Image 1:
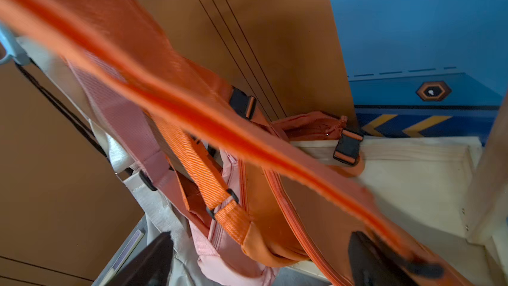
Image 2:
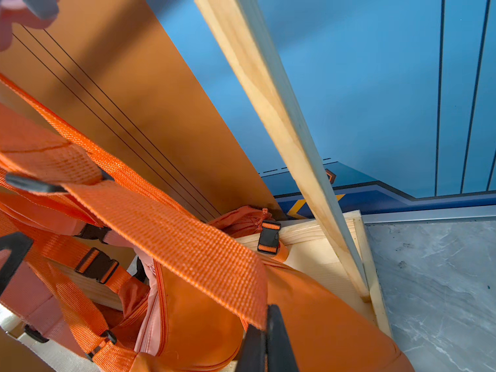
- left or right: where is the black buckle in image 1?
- Right
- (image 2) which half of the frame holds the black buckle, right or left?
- Left
